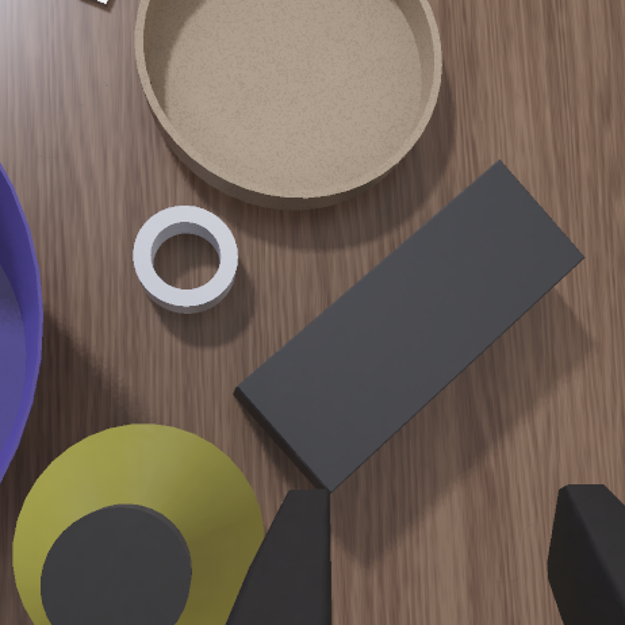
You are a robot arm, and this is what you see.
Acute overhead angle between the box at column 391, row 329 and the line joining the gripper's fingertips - 41 degrees
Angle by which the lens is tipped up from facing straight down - 13 degrees
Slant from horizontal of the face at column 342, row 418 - 0 degrees
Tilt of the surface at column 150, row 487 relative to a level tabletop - 62 degrees
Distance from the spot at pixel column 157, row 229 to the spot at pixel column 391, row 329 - 117 millimeters
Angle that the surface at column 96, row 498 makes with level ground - 62 degrees
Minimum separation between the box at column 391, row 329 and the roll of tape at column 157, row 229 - 38 millimeters
